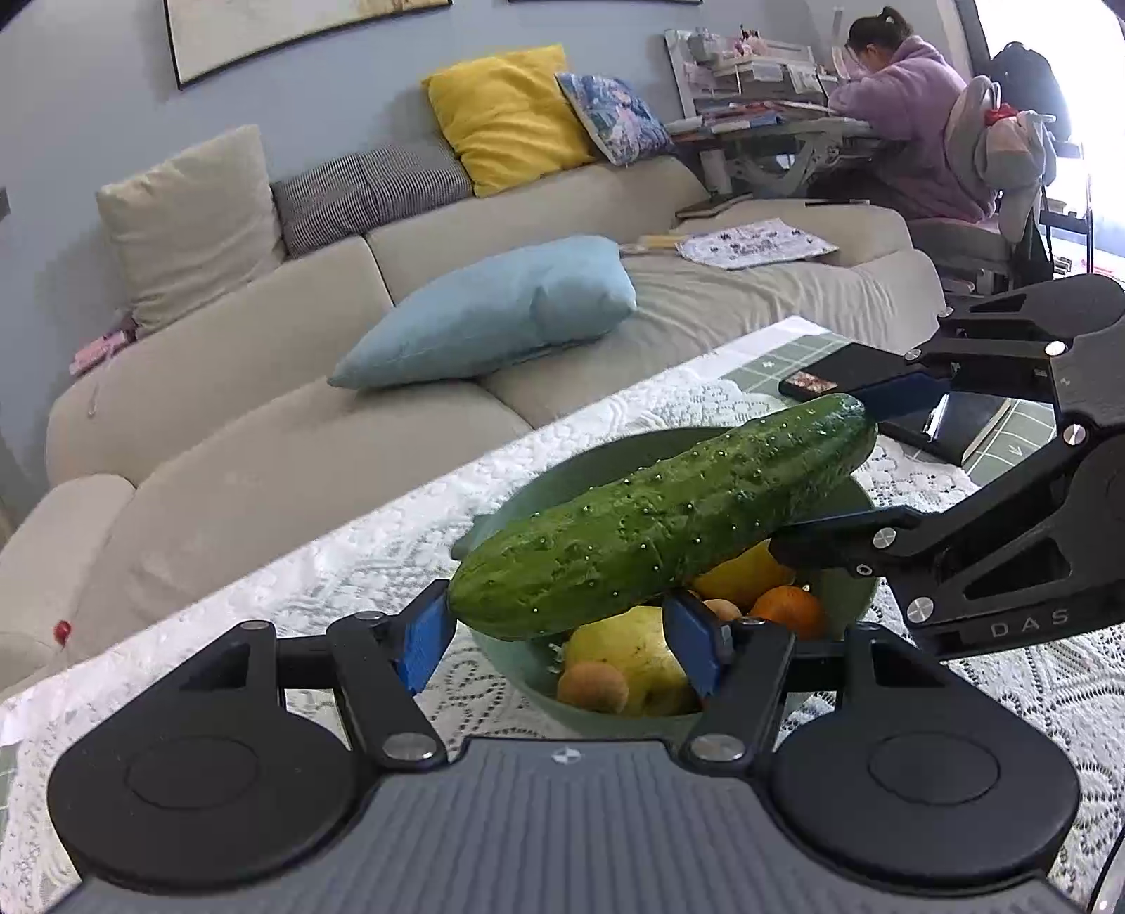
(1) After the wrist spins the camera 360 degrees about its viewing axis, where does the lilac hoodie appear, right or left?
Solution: right
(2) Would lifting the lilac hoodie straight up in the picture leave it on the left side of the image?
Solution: no
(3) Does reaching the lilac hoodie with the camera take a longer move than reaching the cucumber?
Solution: yes
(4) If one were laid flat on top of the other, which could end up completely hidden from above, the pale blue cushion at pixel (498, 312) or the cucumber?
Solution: the cucumber
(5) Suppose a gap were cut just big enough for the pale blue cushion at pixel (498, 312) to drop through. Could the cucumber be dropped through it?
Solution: yes
